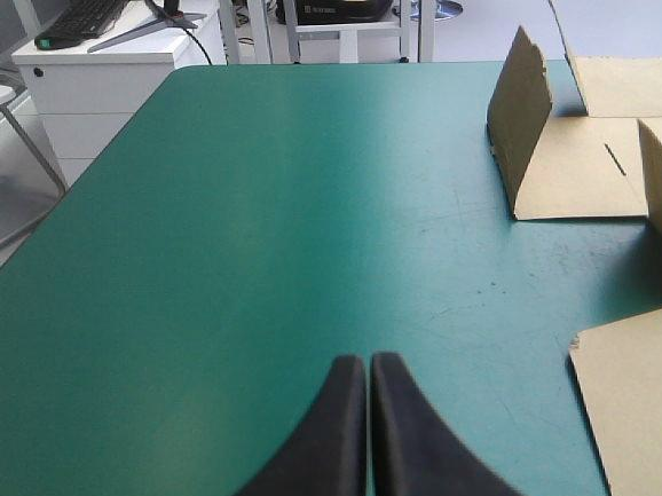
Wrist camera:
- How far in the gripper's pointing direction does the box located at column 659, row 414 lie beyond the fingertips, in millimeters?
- Close to 154 millimeters.
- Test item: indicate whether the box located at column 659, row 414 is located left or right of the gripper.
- Should be right.
